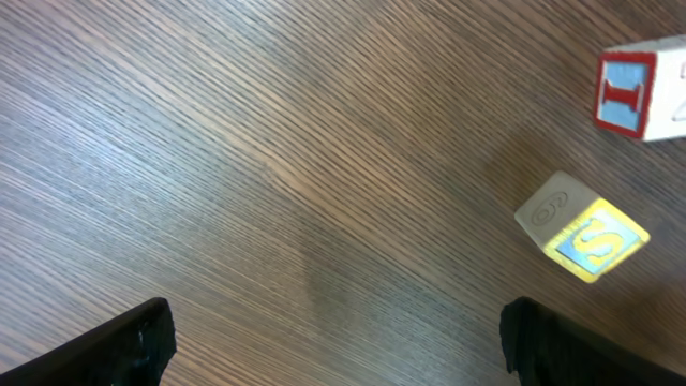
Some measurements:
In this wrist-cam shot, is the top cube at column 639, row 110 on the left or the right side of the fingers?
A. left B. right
B. right

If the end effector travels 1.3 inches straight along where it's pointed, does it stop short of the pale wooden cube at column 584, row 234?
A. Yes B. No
A. Yes

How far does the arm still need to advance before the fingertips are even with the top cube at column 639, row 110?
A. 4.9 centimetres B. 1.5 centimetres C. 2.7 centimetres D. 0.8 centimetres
A. 4.9 centimetres

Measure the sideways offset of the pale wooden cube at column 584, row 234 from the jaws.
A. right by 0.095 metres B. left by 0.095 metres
A. right by 0.095 metres

